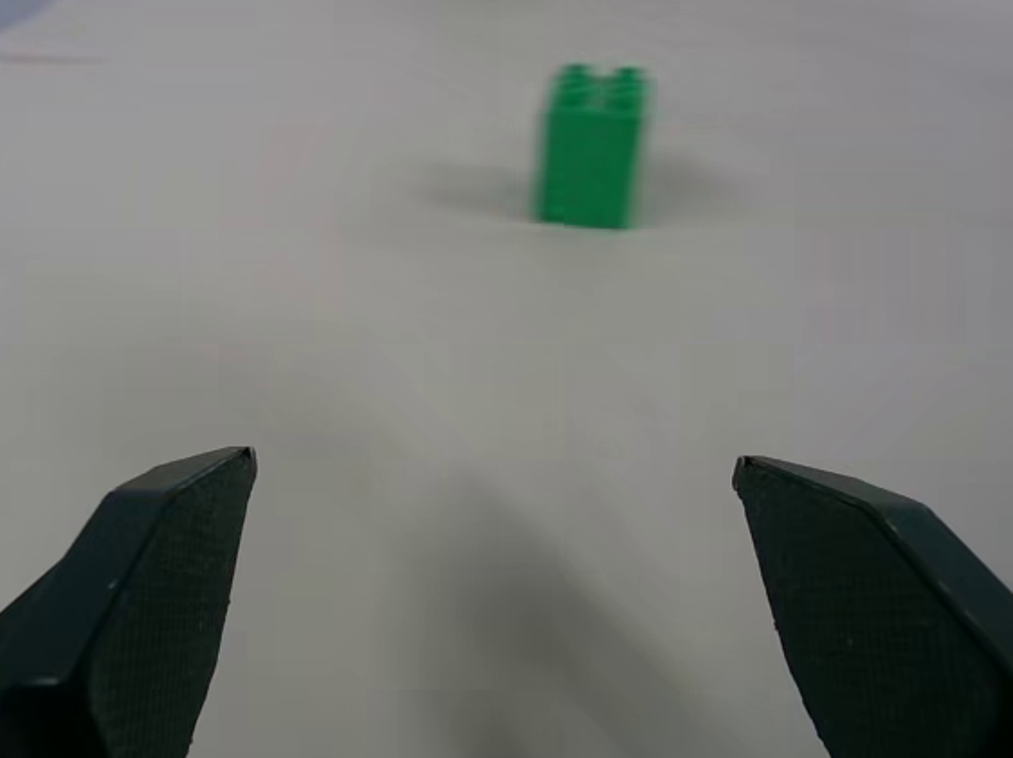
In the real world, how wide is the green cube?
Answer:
approx. 0.030 meters
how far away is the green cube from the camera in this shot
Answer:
approx. 0.212 meters
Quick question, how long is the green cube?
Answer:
approx. 0.048 meters
